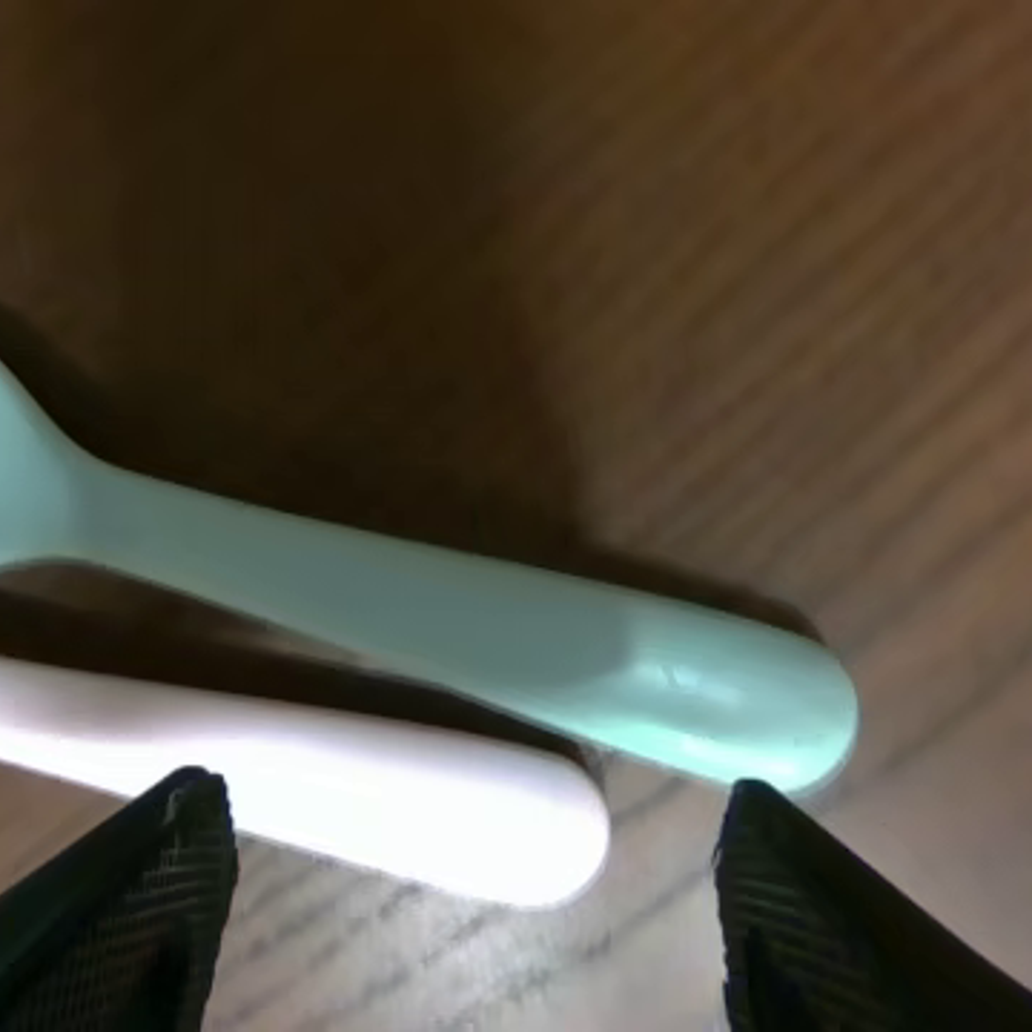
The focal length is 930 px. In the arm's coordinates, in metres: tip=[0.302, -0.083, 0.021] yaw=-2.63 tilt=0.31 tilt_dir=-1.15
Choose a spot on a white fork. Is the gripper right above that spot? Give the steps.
White fork: at (457, 812)
Going straight down, the gripper lands at: (458, 737)
Gap right in the picture ≈ -0.001 m
Gap up in the picture ≈ -0.011 m
Picture right, in the arm's axes = (cos(yaw), sin(yaw)) = (cos(-2.63), sin(-2.63)) = (-0.872, -0.490)
Picture up, in the arm's axes = (-sin(yaw), cos(yaw)) = (0.490, -0.872)
Move = gap right × picture right + gap up × picture up = -0.001 × (-0.872, -0.490) + (-0.011) × (0.490, -0.872) = (-0.005, 0.010) m
Target = tip + move = (0.302, -0.083) + (-0.005, 0.010) = (0.297, -0.073) m
Distance to move = √((-0.005)² + 0.010²) = 0.011 m
Lined up (within 0.02 m)? 0.011 < 0.02, so yes
